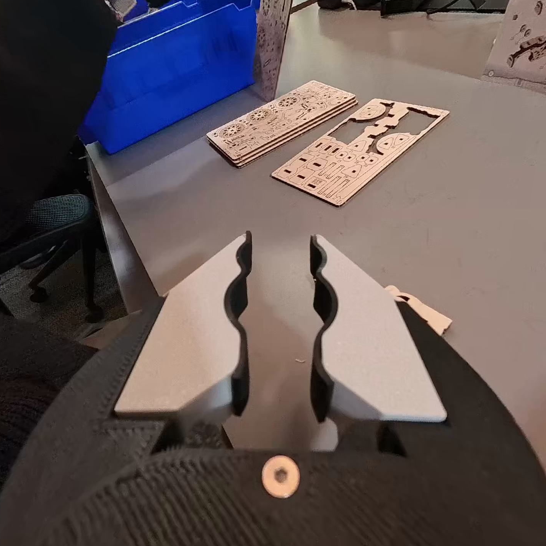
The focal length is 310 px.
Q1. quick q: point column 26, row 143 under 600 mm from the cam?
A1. Yep

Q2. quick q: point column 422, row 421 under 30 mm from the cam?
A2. Nope

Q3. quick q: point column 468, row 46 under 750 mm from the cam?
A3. Yep

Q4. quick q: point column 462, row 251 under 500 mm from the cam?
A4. Yep

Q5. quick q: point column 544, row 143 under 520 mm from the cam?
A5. Yep

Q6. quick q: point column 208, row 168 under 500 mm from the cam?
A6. Yep

